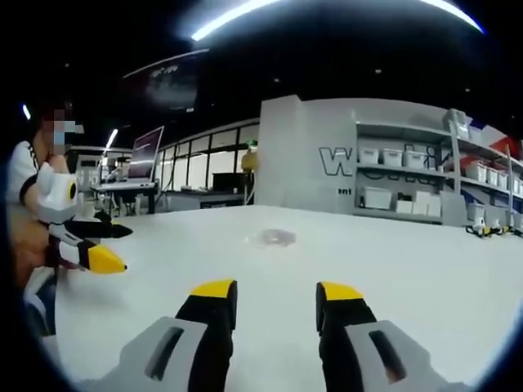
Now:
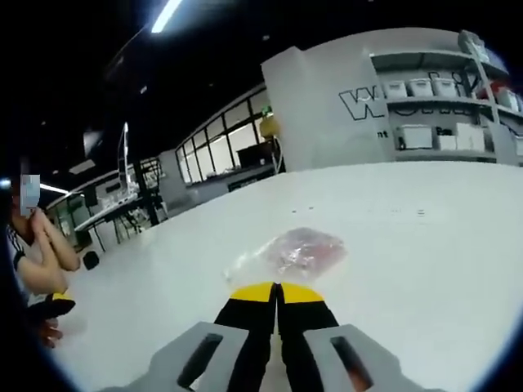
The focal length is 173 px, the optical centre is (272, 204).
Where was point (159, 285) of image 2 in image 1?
[192, 242]
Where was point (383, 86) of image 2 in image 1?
[359, 151]
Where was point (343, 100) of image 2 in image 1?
[321, 155]
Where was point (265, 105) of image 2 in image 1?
[251, 138]
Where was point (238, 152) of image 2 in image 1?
[213, 174]
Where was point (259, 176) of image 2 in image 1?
[228, 203]
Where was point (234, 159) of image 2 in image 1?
[208, 180]
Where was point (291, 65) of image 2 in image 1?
[288, 111]
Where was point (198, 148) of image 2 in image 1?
[178, 157]
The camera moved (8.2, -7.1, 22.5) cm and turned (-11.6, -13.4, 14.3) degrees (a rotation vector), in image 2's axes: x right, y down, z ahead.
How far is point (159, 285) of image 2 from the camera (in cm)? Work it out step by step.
In image 1: (192, 242)
Lens distortion: too large to triangulate
Depth: about 18.6 cm
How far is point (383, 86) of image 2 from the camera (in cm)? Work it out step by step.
In image 1: (359, 151)
Lens distortion: too large to triangulate
Depth: about 128.0 cm
